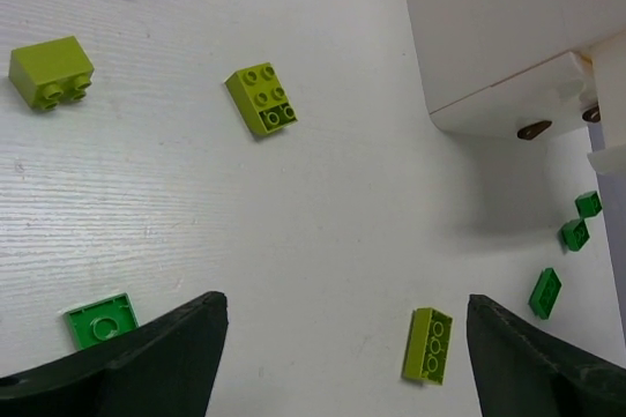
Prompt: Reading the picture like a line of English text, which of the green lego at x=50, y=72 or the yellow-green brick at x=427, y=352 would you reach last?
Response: the yellow-green brick

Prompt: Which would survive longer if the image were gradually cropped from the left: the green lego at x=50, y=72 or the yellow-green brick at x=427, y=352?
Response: the yellow-green brick

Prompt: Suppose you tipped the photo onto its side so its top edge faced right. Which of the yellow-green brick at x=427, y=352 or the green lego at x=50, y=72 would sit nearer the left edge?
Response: the yellow-green brick

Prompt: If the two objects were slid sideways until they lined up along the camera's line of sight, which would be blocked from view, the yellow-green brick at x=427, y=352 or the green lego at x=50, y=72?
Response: the yellow-green brick

